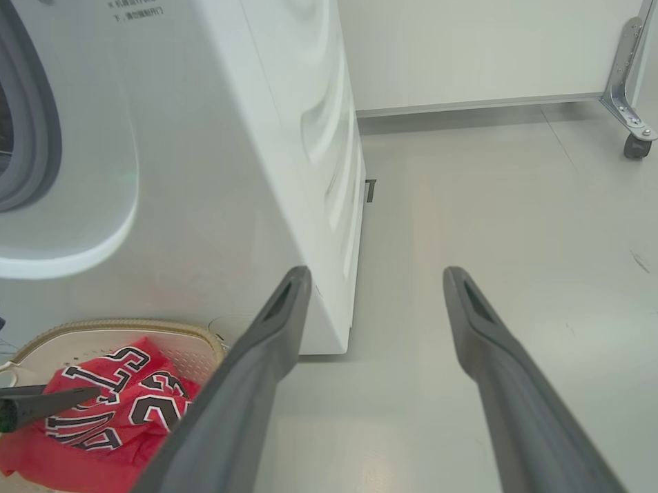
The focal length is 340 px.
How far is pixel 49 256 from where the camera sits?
0.36m

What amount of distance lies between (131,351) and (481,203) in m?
0.62

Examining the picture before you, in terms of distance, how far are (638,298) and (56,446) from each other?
2.346 ft

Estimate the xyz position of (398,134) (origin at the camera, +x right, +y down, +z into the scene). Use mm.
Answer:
(187, -302, 923)

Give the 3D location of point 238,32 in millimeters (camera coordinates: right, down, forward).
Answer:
(-56, -132, 222)

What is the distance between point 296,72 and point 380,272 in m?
0.34

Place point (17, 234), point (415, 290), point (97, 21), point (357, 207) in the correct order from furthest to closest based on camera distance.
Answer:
point (357, 207) → point (415, 290) → point (17, 234) → point (97, 21)

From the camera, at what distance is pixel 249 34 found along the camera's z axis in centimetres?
23.8

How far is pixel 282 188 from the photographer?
0.909 feet

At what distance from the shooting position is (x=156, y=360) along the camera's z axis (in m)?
0.40

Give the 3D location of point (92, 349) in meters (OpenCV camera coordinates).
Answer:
(-0.287, 0.126, 0.422)

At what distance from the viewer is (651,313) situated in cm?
40.9

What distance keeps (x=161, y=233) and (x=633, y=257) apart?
2.129 feet

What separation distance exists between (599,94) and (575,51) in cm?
12.8

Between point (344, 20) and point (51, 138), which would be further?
point (344, 20)

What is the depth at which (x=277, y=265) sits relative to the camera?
12.70 inches

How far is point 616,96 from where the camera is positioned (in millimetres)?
708

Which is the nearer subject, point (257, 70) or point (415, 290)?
point (257, 70)

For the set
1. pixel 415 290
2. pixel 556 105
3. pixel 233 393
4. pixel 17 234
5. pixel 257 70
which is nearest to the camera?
pixel 233 393

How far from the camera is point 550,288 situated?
47.6 cm

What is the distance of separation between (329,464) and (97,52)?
42.7 centimetres

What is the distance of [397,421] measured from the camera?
39.2cm
